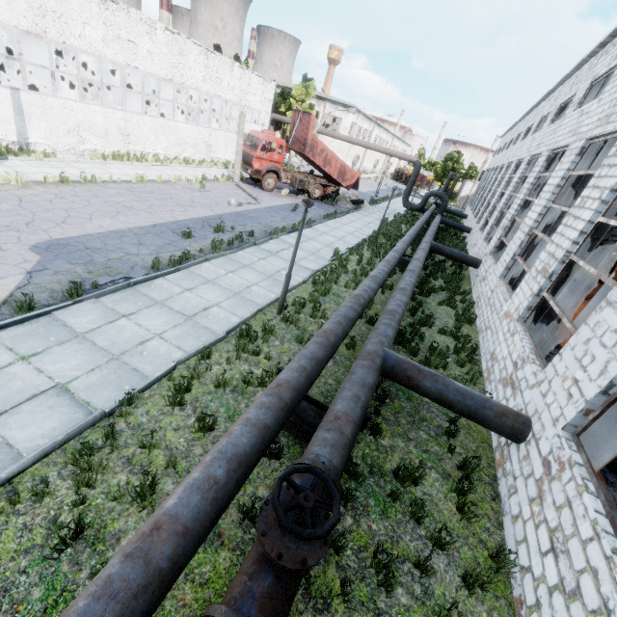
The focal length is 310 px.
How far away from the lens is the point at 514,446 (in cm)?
603

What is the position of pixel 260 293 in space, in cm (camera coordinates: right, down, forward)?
(-153, -48, 988)

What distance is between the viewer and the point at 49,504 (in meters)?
3.86

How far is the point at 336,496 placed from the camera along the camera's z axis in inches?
113

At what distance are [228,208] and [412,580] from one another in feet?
55.4

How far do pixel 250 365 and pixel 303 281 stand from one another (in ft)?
16.4

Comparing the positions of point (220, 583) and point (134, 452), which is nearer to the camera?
point (220, 583)

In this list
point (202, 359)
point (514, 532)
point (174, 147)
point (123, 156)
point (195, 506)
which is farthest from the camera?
point (174, 147)

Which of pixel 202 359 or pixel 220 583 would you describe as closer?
pixel 220 583

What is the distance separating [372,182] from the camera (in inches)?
2190

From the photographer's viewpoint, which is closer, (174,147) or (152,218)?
(152,218)

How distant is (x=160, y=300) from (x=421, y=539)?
24.9ft

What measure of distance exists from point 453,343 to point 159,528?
32.6 ft

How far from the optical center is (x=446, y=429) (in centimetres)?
689

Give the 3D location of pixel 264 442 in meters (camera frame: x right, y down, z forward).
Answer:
(-0.58, 1.77, 4.07)

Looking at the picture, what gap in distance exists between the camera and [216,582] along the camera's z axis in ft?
12.0

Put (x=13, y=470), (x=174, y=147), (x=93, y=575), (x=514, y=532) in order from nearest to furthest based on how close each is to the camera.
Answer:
(x=93, y=575) < (x=13, y=470) < (x=514, y=532) < (x=174, y=147)

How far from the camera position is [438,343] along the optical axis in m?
9.40

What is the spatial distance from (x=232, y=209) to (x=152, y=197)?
3.97 m

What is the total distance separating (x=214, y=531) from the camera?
13.4 ft

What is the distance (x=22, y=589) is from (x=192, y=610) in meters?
1.75

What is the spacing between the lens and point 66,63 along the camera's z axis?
85.9 ft

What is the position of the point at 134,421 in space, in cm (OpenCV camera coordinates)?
(-287, 187, 508)
